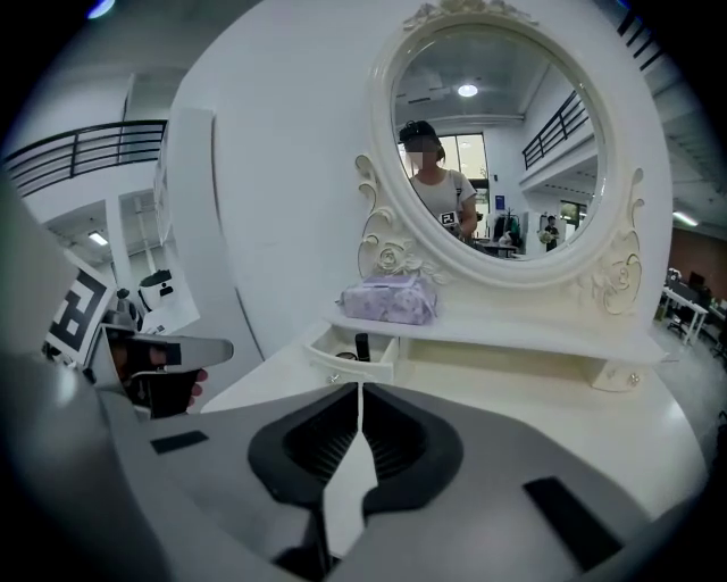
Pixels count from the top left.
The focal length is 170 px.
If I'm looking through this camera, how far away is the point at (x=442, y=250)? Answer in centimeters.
29.9 centimeters.

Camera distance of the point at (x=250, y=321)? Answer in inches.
36.2 inches.

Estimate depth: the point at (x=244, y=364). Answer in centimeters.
90.6 centimeters.

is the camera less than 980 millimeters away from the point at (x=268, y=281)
Yep.

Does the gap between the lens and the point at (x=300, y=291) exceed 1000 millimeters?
Nope.

